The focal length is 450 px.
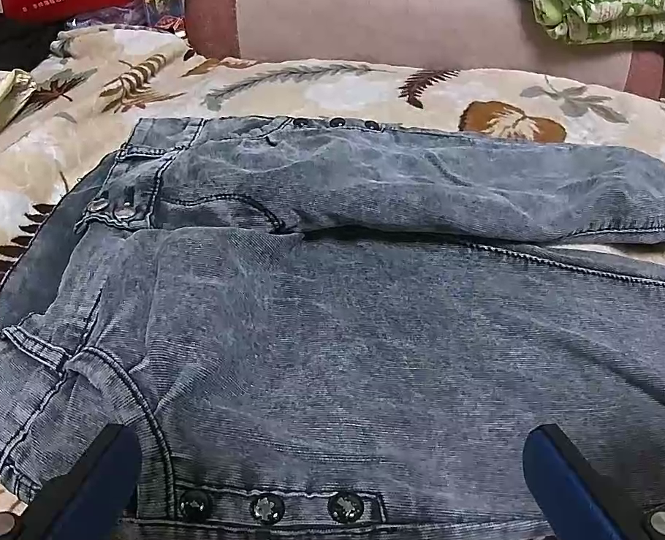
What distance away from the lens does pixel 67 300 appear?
0.723 ft

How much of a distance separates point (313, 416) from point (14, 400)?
0.148 meters

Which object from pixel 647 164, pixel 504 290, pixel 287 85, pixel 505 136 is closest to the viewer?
pixel 504 290

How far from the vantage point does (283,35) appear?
23.36 inches

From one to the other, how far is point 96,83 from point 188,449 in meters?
0.537

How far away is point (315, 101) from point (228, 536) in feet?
1.387

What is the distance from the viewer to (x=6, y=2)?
512mm

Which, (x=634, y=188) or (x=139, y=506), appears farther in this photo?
(x=634, y=188)

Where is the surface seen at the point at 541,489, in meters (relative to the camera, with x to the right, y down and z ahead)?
(0.052, 0.054, 0.094)

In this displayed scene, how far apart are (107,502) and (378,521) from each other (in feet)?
0.376

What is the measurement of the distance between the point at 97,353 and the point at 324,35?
0.565 metres

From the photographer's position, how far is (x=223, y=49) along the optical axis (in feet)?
2.000

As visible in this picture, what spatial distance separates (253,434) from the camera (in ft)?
0.610

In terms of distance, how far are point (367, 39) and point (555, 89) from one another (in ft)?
0.917

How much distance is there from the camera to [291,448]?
7.26 inches

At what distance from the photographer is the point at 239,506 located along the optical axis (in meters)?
0.162

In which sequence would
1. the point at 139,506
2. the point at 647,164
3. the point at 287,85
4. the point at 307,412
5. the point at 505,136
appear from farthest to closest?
1. the point at 287,85
2. the point at 505,136
3. the point at 647,164
4. the point at 307,412
5. the point at 139,506

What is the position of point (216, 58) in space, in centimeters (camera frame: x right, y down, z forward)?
(-17.5, -32.7, 61.8)

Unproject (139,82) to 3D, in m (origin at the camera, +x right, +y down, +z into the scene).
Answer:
(-0.246, -0.244, 0.505)

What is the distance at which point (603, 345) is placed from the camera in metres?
0.241

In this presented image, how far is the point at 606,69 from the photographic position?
56.9 cm

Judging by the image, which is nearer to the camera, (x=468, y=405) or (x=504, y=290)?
(x=468, y=405)

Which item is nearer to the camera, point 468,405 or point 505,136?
point 468,405
